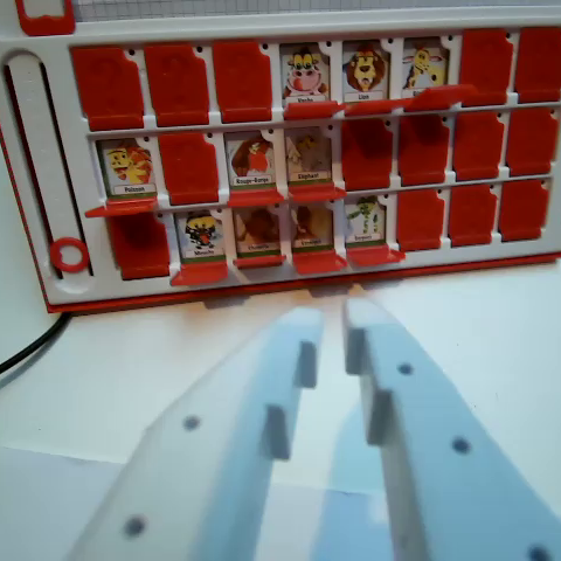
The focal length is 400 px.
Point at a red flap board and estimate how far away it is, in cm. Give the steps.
Location: (108, 76)
Opposite edges: (79, 91), (139, 83)
Span in pixels = √((139 − 79)² + (91 − 83)²) = 61 px
Real span ≈ 2.8 cm
Depth = focal length × real span / span in pixels = 400 × 2.8 / 61 = 18.4 cm
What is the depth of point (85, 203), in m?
0.20
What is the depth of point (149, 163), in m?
0.21
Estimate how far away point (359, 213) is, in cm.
23.1
